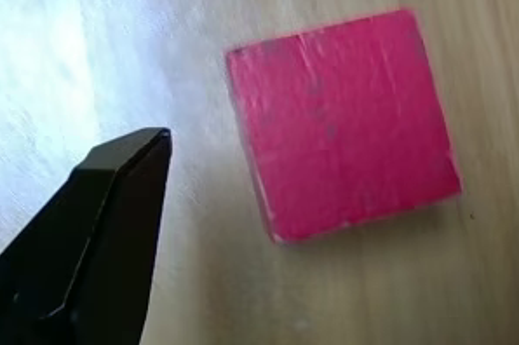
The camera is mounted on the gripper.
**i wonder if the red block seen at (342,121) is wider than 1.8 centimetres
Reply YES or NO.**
YES

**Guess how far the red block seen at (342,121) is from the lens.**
The distance between the camera and the red block seen at (342,121) comes out to 13.8 centimetres.

